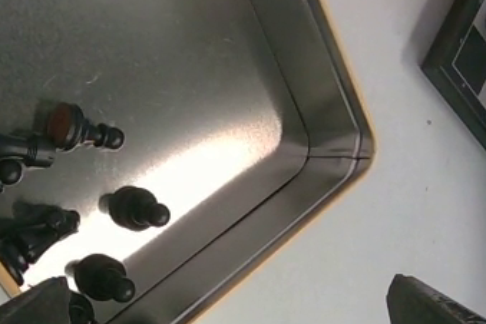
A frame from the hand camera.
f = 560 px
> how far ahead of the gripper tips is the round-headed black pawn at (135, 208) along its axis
84 millimeters.
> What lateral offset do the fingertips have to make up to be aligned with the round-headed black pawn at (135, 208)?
Left by 44 millimeters.
